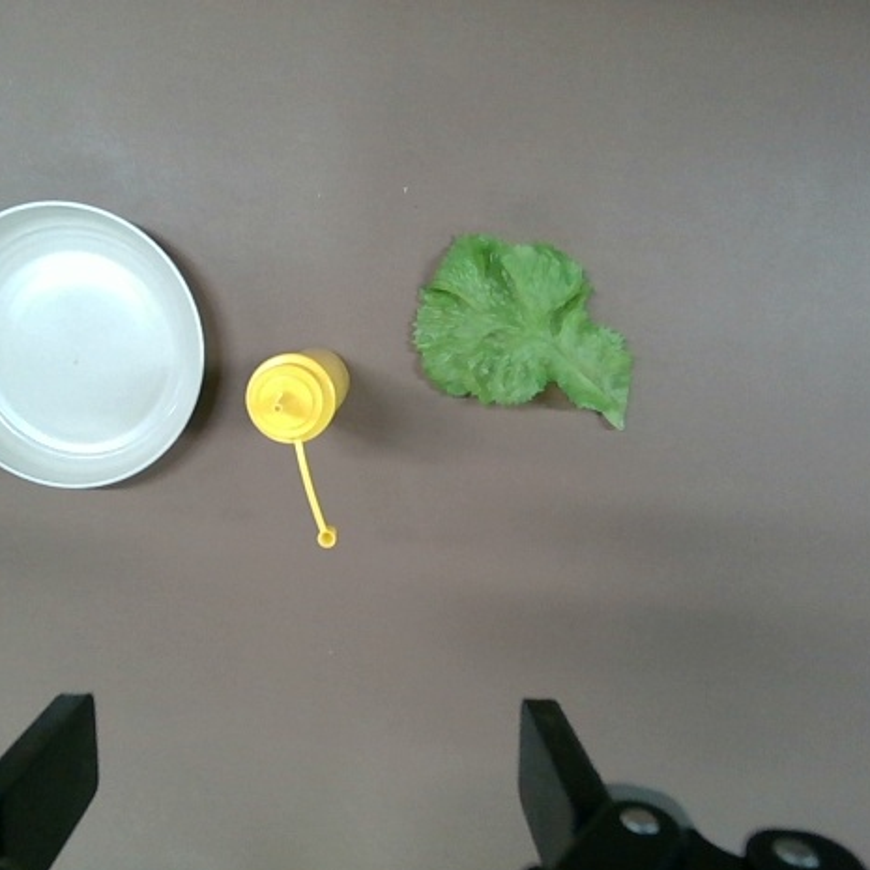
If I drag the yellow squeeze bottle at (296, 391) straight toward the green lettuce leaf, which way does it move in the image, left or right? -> Right.
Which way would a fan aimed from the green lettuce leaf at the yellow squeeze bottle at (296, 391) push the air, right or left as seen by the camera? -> Left.
